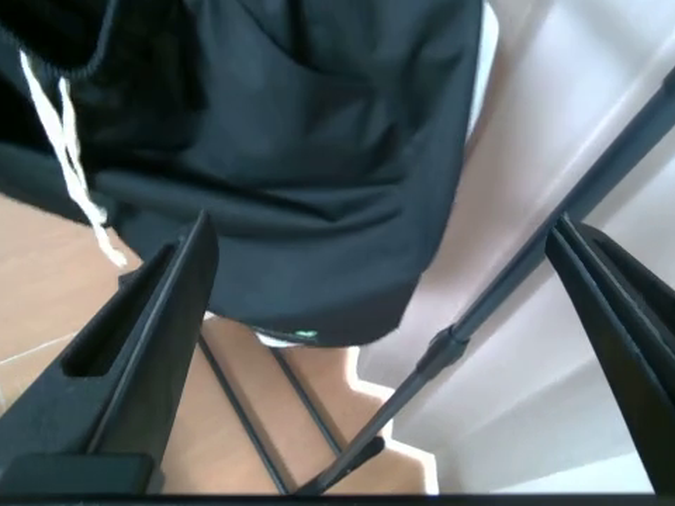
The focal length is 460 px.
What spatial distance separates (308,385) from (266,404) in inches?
4.70

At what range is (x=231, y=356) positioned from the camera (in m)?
1.197

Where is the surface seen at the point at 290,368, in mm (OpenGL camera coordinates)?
(-125, -309, -1212)

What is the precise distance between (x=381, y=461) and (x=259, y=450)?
323 mm

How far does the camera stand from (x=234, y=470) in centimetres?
104.2

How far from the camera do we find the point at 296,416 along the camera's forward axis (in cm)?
114.7

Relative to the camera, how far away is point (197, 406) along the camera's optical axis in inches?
43.28

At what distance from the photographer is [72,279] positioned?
1.286m

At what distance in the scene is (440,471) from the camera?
128.4 cm

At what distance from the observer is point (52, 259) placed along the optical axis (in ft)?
4.291

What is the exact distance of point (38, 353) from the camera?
114.6 cm

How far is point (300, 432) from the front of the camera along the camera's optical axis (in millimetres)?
1128

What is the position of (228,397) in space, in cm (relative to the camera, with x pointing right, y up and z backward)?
(-26.9, -35.7, -113.0)

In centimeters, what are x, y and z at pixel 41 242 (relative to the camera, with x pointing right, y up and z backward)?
(-85.9, 3.0, -133.1)
